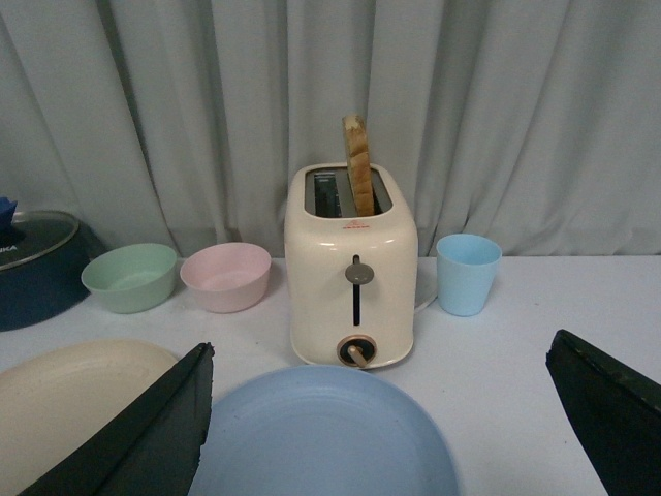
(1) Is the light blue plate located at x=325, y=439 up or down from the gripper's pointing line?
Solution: Down.
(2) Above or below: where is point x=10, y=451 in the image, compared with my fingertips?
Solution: Below.
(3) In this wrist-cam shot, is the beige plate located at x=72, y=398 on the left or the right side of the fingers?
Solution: Left.
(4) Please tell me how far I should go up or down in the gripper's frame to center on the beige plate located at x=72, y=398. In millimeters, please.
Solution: Down 255 mm.
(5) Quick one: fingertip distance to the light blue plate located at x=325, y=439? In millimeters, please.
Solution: 293 mm.
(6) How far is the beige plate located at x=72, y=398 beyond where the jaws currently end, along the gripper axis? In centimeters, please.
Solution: 20 cm.
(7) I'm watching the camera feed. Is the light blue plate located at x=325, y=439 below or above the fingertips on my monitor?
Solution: Below.
